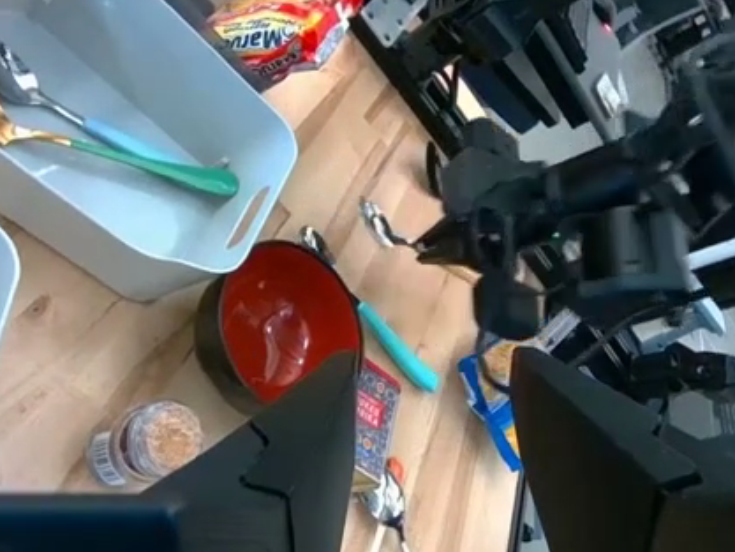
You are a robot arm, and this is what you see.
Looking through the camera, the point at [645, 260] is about 354mm away.
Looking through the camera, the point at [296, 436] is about 71mm away.
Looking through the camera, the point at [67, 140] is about 339mm away.
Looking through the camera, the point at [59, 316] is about 318mm away.
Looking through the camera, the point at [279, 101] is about 514mm away.
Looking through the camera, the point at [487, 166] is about 427mm away.
